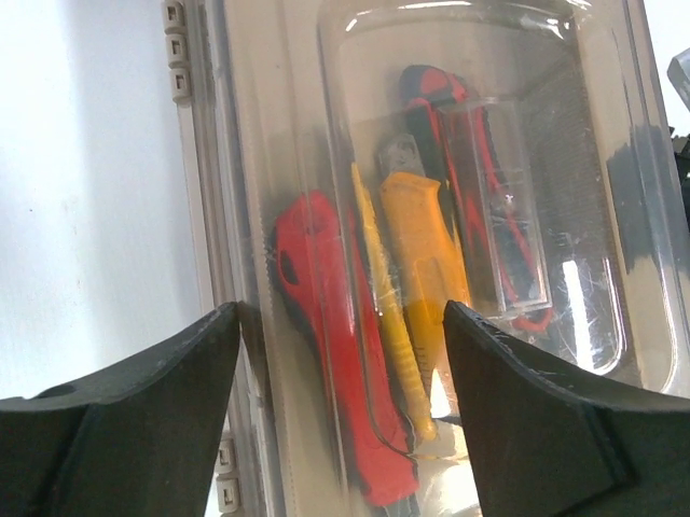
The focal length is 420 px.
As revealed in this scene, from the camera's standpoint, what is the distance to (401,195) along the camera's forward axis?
0.653ft

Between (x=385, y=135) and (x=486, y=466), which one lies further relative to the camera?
(x=385, y=135)

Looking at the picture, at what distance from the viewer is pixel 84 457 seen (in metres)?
0.06

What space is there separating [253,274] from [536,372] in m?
0.11

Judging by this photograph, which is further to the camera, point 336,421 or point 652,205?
point 652,205

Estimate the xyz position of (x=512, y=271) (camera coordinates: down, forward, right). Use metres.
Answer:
(0.007, 0.204, 0.081)

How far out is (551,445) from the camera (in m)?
0.07

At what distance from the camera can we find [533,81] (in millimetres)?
219

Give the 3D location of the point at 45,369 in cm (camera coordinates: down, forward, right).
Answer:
(7.9, 29.2, -21.0)

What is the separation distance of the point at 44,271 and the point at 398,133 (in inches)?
10.55

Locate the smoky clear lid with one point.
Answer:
[271,162]

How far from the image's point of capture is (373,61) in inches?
7.94

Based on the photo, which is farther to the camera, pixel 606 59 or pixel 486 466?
pixel 606 59

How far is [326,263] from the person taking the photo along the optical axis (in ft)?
0.57

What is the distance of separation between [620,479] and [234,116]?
0.17 metres

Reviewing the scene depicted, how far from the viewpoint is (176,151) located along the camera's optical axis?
0.33 metres

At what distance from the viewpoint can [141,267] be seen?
1.032ft

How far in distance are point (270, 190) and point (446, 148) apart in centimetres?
9.4
